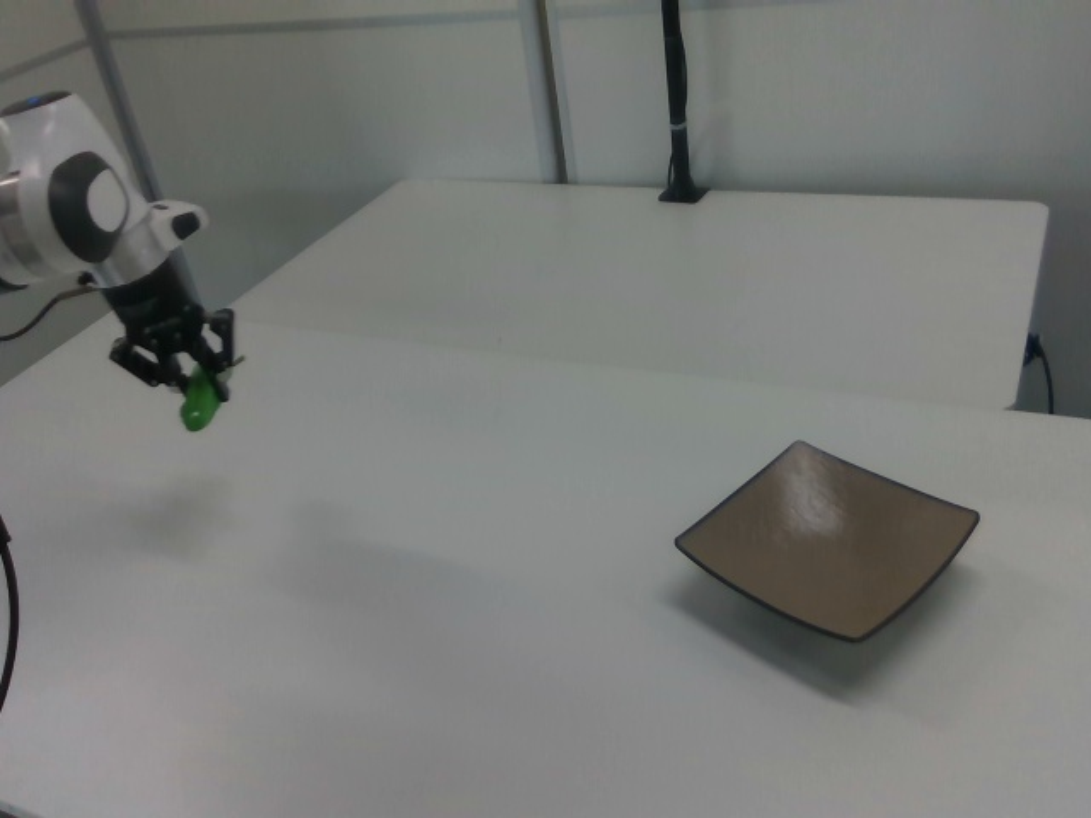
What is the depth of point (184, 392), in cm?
113.6
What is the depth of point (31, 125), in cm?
90.4
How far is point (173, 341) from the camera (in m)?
1.094
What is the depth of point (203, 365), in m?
1.116
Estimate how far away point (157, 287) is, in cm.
103.5
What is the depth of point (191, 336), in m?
1.094
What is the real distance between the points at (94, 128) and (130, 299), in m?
0.168
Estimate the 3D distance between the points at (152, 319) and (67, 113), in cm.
21.5
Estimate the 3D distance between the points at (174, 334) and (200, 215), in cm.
12.7
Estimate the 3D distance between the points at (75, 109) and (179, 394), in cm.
33.0
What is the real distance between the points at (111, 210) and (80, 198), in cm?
3.9
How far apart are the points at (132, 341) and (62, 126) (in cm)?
24.9
